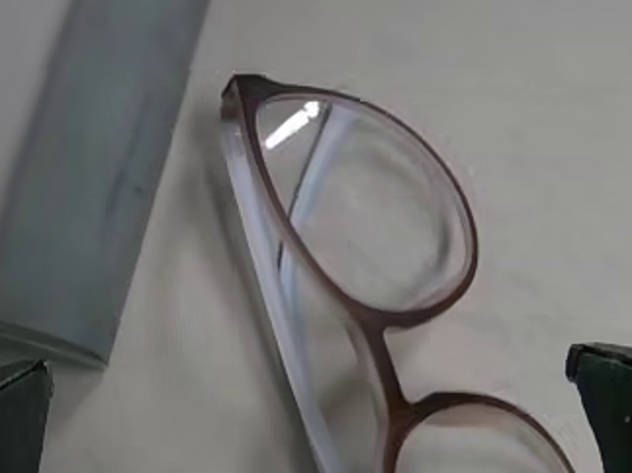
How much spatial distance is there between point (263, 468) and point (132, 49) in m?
0.089

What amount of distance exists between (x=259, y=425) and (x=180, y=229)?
0.142 feet

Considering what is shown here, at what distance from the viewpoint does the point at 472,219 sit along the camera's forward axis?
0.163 meters

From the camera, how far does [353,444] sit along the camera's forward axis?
147 millimetres

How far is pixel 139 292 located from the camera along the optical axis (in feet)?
0.508

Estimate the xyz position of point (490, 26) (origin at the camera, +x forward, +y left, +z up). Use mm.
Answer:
(178, -38, 46)

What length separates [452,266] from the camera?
6.29 inches

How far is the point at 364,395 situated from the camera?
0.494 ft

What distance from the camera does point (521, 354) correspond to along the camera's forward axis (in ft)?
0.507

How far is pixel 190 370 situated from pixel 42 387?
5.4 cm

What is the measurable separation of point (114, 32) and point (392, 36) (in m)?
0.061

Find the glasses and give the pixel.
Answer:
(384, 356)

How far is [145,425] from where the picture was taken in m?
0.147

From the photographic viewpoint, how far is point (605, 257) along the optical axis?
16.2cm

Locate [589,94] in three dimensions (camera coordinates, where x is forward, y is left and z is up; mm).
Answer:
(173, -58, 30)
